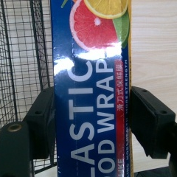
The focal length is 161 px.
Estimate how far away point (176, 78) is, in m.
0.387
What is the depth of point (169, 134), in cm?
7.1
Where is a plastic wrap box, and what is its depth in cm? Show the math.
Location: (91, 85)
Edges: (54, 89), (129, 87)
Size in pixels = √((129 − 54)² + (89 − 87)²) = 75 px
Physical size ≈ 4.1 cm
Distance = focal length × physical size ÷ size in pixels = 161 × 4.1 ÷ 75 = 8.8 cm
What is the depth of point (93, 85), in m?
0.087
